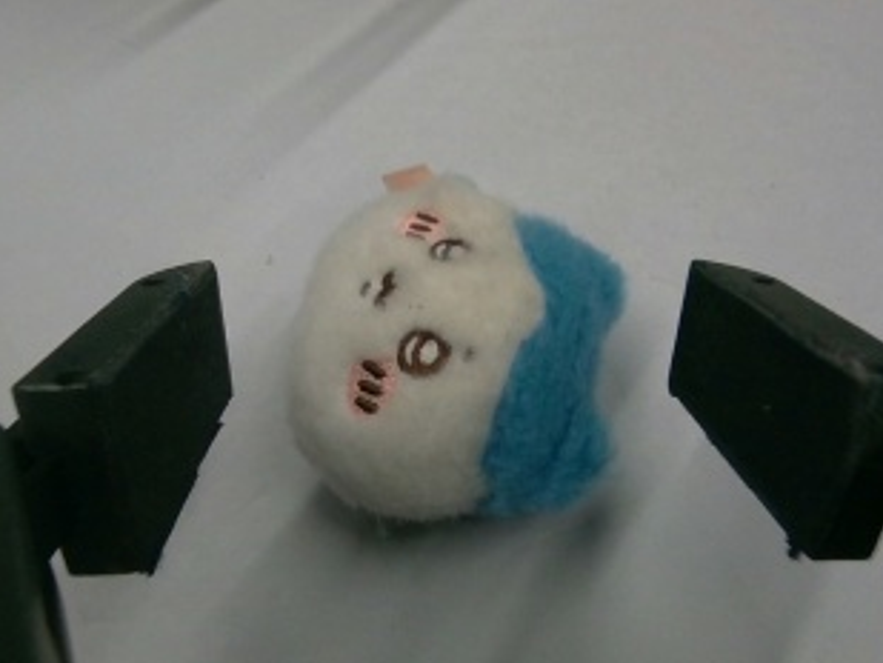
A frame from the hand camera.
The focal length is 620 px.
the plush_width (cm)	5.0
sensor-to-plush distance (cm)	9.5
